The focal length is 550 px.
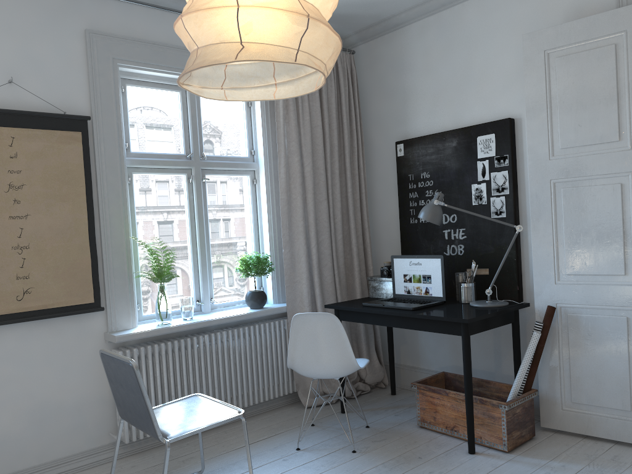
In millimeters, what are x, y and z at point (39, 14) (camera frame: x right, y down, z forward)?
(-1540, -1293, 3044)

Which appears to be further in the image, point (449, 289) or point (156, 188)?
point (449, 289)

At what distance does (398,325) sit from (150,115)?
2095 millimetres

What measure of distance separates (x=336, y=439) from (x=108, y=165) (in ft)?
7.04

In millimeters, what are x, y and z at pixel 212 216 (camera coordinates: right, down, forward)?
(-736, -217, 3872)

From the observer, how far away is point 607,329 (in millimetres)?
3008

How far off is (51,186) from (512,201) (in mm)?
2738

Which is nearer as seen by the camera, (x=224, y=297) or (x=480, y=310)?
(x=480, y=310)

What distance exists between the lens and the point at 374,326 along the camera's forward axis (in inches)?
170

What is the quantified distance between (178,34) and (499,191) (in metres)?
2.83

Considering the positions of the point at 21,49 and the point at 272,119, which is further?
the point at 272,119

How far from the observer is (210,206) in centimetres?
387

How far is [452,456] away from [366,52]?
3.05 meters

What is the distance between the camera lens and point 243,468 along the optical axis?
9.85ft

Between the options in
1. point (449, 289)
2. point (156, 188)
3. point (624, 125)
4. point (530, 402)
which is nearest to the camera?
point (624, 125)

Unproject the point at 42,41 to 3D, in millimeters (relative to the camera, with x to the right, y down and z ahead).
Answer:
(-1528, -1146, 3054)

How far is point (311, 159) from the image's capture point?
3950 millimetres

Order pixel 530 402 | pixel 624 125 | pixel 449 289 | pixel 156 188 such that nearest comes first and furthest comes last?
pixel 624 125 → pixel 530 402 → pixel 156 188 → pixel 449 289

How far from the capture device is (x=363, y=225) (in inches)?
170

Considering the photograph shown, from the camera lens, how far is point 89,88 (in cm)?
320

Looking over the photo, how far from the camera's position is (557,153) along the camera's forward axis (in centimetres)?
313

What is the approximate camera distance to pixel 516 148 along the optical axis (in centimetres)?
346

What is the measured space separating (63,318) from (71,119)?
1129 mm
